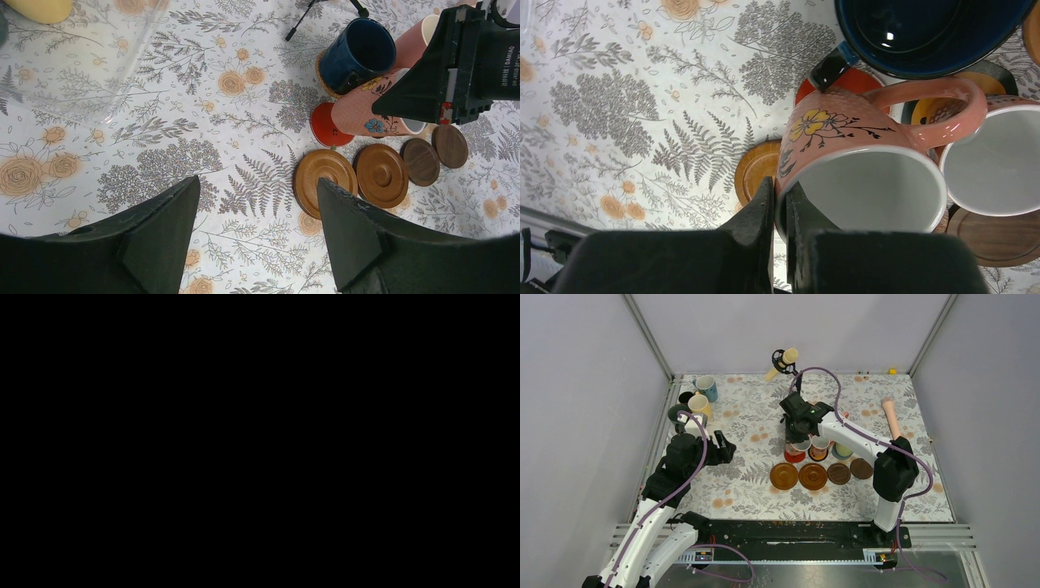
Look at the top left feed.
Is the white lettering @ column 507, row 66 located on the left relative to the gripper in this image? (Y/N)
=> N
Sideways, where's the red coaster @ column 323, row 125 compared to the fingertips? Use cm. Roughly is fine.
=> right: 10
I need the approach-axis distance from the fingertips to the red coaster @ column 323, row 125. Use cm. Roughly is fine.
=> 23
